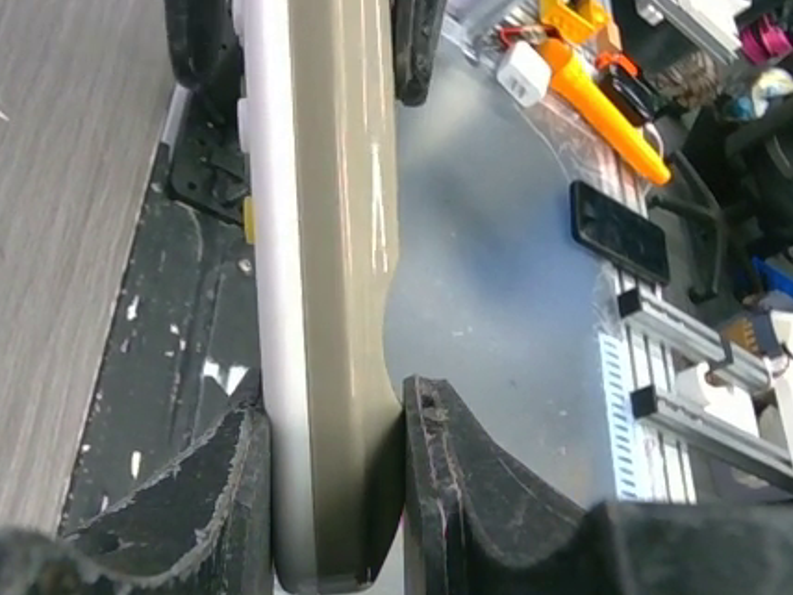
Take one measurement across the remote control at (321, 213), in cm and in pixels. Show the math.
Actual span: about 2.1 cm
Endpoints: (255, 216), (396, 211)
Apparent span = sqrt((396 - 255)^2 + (216 - 211)^2) = 141 px
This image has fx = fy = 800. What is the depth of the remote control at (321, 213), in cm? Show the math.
Depth = focal length * actual span / apparent span = 800 * 2.1 / 141 = 11.9 cm
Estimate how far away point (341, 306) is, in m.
0.114
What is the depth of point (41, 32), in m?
0.529
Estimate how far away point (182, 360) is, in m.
0.490
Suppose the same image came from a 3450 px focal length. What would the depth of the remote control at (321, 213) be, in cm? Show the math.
Depth = focal length * actual span / apparent span = 3450 * 2.1 / 141 = 51.4 cm
